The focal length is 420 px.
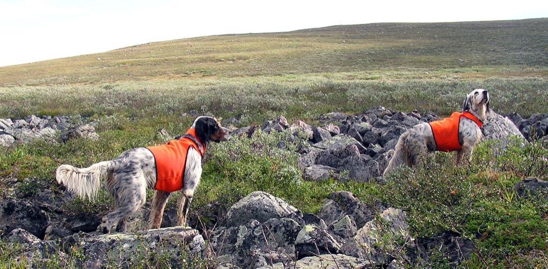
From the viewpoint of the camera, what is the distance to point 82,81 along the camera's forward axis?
3959cm

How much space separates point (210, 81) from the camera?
30.7 metres

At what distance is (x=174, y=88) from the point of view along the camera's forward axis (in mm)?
24172

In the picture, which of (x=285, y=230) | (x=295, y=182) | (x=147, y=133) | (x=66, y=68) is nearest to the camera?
(x=285, y=230)

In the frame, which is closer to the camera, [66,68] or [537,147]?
[537,147]

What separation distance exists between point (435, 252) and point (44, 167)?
6.31 metres

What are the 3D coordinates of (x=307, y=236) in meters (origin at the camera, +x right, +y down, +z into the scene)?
(0.32, 0.98, 4.08)

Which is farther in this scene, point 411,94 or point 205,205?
point 411,94

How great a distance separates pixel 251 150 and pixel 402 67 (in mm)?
34531

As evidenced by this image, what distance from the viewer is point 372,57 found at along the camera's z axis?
48.5 meters

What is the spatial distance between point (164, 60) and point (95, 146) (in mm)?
50766

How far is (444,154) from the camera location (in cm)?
676

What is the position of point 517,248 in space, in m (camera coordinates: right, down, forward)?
(2.05, 0.96, 3.57)

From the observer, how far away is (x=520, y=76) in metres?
27.6

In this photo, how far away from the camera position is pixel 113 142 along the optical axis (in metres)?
8.97

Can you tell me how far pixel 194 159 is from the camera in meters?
5.52

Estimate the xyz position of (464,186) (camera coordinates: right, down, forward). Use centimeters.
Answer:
(213, 58, 475)

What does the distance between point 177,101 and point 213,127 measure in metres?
11.2

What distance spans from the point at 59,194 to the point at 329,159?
4.51m

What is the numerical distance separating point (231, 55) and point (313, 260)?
55.0 metres

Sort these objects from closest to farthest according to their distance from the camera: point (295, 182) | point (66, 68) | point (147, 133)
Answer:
point (295, 182) < point (147, 133) < point (66, 68)

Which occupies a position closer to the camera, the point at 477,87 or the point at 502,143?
the point at 502,143

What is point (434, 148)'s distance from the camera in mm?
7078
